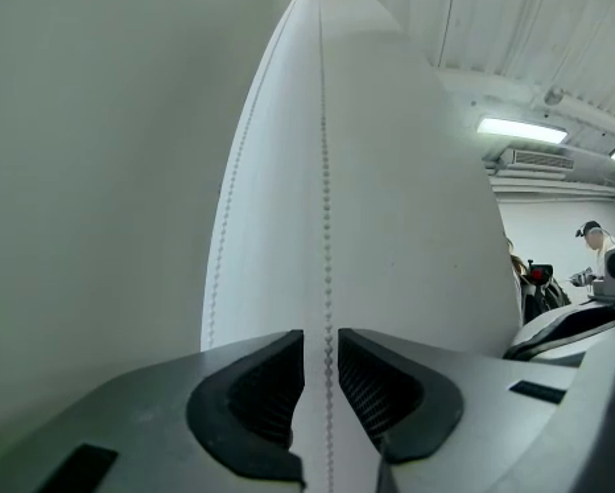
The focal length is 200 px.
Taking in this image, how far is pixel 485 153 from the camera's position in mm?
1791

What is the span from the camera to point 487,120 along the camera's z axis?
1.107 meters

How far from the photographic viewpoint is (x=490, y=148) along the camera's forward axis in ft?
5.533

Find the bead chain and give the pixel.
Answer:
(325,160)

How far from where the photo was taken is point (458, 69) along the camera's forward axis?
37.87 inches

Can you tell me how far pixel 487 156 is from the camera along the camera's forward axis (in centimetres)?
182.4
